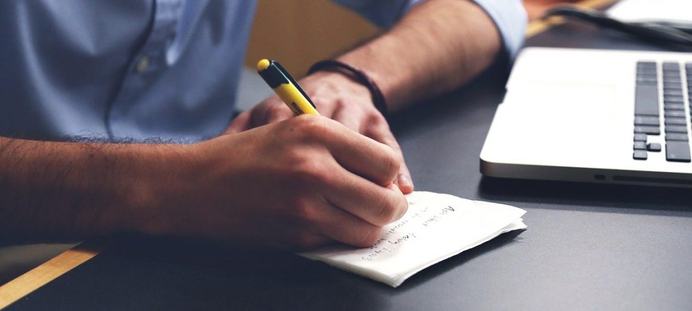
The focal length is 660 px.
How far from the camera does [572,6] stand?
3.56ft

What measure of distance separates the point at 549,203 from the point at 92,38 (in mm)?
510

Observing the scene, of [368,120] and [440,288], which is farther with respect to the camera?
[368,120]

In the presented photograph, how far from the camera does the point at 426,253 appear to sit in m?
0.42

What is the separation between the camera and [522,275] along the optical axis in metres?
0.41

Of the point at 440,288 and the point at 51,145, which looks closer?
the point at 440,288

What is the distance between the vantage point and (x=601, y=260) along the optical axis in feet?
1.39

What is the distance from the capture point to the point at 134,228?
0.45 meters

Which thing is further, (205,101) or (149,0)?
(205,101)

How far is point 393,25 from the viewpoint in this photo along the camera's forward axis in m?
0.86

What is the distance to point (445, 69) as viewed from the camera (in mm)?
769

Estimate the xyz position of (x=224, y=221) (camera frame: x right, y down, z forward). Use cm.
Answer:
(-8, 4, 44)

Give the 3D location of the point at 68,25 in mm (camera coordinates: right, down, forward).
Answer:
(-292, -136, 696)

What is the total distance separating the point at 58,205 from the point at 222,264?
0.42 ft

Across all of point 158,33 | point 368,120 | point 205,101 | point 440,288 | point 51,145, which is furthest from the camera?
point 205,101

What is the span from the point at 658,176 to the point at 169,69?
0.58m

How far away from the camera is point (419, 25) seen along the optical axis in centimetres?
82

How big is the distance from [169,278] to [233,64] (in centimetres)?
56

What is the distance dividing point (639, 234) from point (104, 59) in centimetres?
57

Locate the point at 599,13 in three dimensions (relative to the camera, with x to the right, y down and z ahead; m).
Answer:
(0.39, -0.22, 1.02)

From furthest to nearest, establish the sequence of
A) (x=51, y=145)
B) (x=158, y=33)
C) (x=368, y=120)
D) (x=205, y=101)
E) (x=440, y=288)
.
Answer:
(x=205, y=101) > (x=158, y=33) > (x=368, y=120) > (x=51, y=145) > (x=440, y=288)

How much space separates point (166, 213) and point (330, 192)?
0.11 meters

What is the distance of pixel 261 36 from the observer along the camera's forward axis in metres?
2.04
